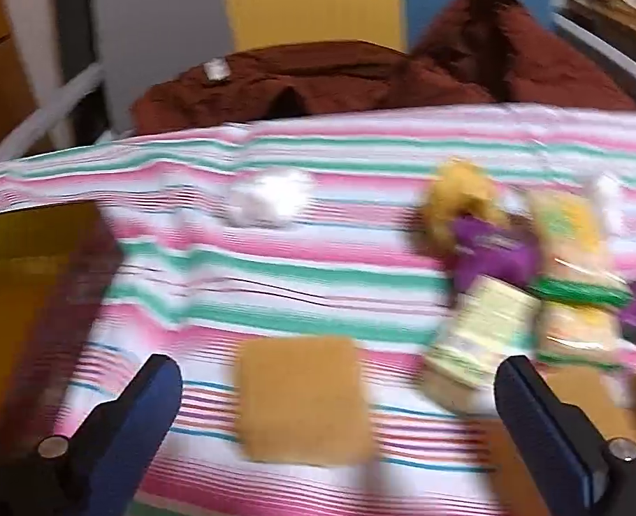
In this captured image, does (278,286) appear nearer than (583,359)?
No

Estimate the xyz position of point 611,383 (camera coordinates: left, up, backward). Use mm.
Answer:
(-163, -73, -193)

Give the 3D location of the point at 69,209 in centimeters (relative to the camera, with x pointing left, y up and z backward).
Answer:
(19.8, 3.6, -29.9)

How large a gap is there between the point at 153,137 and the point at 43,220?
0.688 feet

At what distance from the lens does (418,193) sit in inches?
13.26

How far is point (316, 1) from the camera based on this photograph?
80.8cm

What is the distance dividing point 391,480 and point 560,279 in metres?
0.140

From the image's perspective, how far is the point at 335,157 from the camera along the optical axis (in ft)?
1.275

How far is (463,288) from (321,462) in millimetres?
126

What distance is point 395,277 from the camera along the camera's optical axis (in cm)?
27.5

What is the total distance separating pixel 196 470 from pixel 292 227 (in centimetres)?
19.0

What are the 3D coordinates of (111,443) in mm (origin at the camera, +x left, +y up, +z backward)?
(41, -37, -72)

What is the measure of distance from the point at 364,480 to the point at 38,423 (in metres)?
0.178

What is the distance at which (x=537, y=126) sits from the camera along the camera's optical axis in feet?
1.315

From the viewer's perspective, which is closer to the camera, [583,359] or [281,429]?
[281,429]

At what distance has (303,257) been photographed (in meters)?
0.297

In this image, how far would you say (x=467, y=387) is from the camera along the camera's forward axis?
0.605ft

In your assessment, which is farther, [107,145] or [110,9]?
[110,9]

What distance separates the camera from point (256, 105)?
76.7 centimetres

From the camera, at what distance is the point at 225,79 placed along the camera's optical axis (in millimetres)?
843

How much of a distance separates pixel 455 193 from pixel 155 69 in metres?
0.908

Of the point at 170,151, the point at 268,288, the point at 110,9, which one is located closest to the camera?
the point at 268,288

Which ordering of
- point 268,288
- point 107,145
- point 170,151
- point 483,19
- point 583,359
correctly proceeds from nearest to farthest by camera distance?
point 583,359
point 268,288
point 170,151
point 107,145
point 483,19
